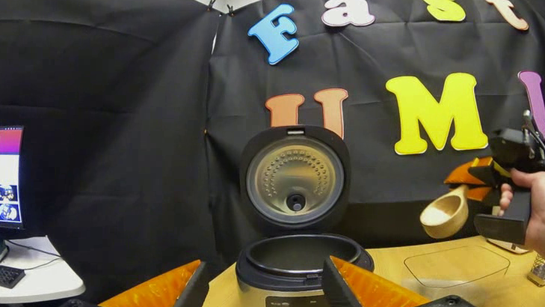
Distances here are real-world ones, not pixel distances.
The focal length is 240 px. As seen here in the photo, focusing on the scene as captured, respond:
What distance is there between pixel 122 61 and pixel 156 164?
1.580 ft

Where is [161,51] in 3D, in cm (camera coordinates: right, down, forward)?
(-47.2, -50.5, 85.3)

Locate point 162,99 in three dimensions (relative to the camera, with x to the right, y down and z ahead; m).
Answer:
(-0.442, -0.249, 0.862)

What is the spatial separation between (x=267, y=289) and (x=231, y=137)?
0.759 metres

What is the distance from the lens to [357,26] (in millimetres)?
781

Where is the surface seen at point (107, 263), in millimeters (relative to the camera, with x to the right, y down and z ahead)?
(-585, 435, 598)

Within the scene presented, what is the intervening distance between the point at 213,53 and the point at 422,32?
97.1 centimetres

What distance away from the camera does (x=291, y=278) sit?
27.3cm

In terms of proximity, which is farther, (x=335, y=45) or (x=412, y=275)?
(x=335, y=45)

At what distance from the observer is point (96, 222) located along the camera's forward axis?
2.004 feet

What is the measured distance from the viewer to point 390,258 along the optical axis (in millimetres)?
561

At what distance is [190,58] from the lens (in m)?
0.982

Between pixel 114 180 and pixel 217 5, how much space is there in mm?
1204

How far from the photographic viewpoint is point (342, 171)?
45.1 centimetres

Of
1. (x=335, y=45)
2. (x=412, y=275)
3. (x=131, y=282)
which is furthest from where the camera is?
(x=335, y=45)

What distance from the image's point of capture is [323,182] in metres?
0.467

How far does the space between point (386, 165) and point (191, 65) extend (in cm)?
94.3

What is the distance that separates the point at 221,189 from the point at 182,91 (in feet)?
1.665

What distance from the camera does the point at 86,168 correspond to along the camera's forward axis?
61.4cm

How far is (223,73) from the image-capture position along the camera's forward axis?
104.5 centimetres

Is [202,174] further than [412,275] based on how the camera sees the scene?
Yes

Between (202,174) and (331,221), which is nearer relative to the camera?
(331,221)

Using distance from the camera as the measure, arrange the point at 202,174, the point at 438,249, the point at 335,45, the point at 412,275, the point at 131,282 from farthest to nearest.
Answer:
the point at 202,174
the point at 335,45
the point at 131,282
the point at 438,249
the point at 412,275
